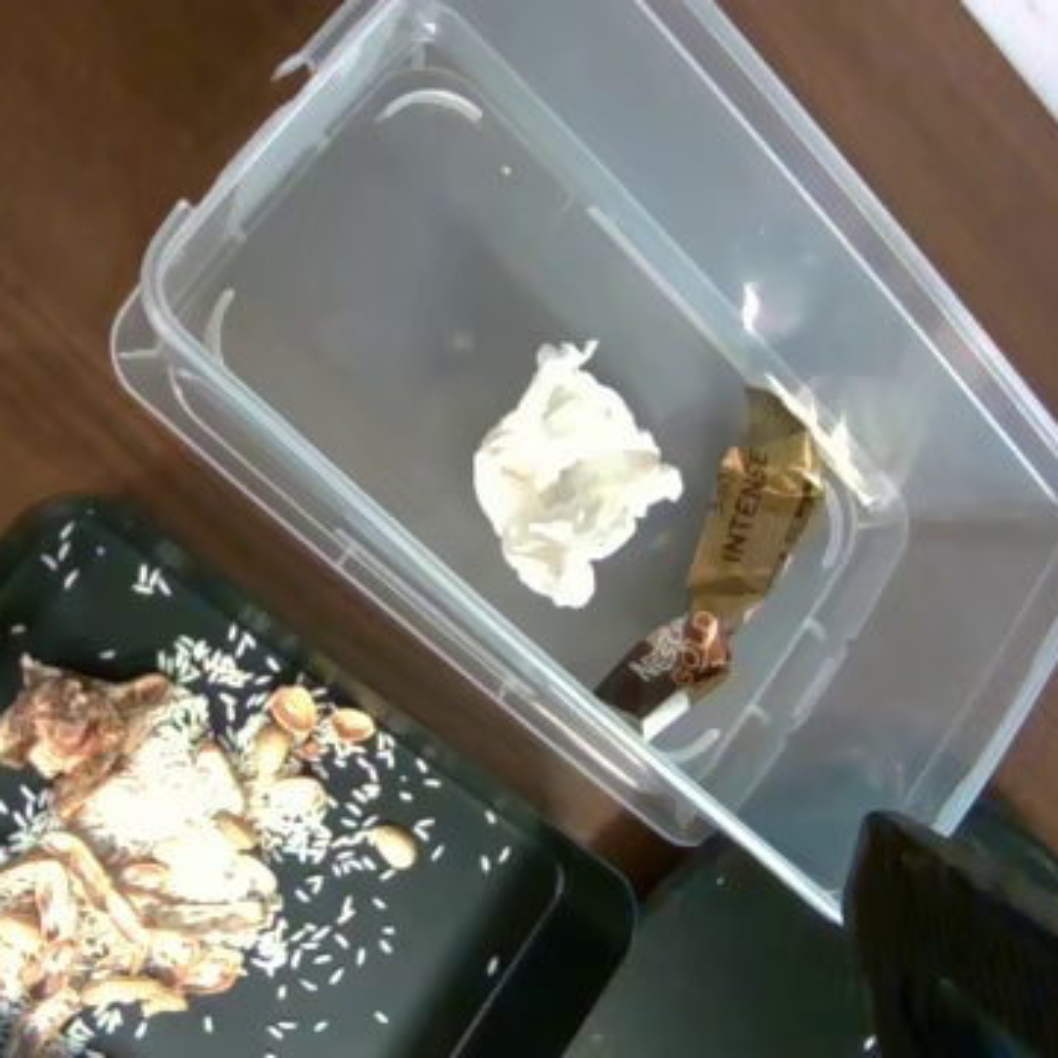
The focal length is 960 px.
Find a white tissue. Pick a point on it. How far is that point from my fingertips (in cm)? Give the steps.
Where the fingertips would meet: at (380, 868), depth ≈ 9.5 cm
White tissue: at (574, 474), depth ≈ 34.7 cm
Ahead = object depth - fingertip depth = 34.7 - 9.5 = 25.2 cm
Right of the fingertips ≈ 6.8 cm
Down from the fingertips ≈ -5.4 cm
Total distance = √(ahead² + right² + down²) = √(25.2² + 6.8² + (-5.4)²) = 26.7 cm
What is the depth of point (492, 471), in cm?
33.8
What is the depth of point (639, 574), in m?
0.399
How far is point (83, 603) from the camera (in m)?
0.328
